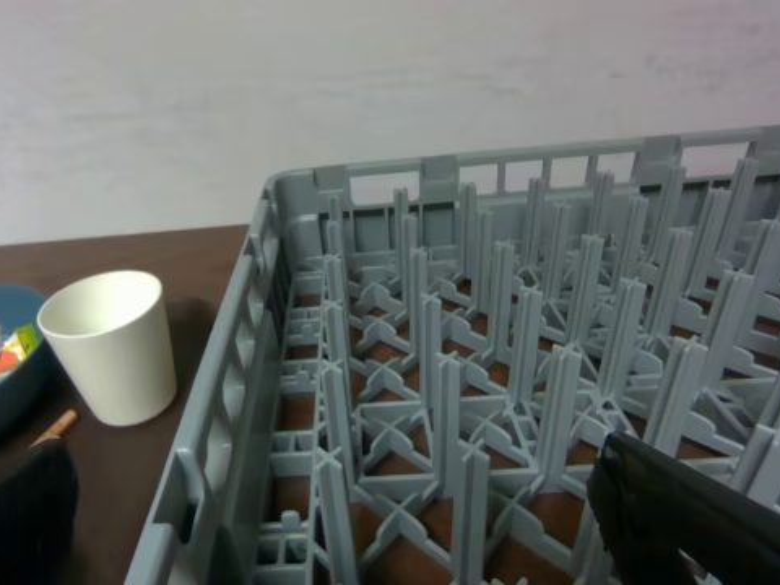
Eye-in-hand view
[request] If the white cup gets towed away from the middle of the image, which side goes last, right or left?
[reply] right
[request] If the image were cropped to keep only x < width / 2, would the white cup be cut out?
[reply] no
